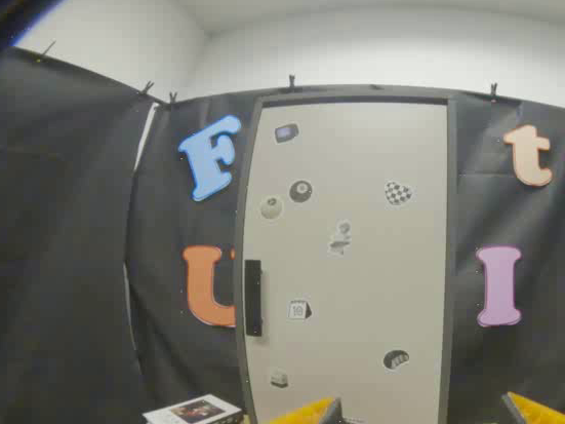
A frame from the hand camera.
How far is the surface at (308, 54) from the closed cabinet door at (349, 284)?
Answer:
Somewhere around 142.8 centimeters.
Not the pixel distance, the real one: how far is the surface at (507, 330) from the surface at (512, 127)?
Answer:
They're about 88.7 centimeters apart.
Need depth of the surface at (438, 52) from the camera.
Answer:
127.2 centimeters or so.
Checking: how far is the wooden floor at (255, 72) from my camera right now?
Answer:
I can't find the wooden floor in this picture.
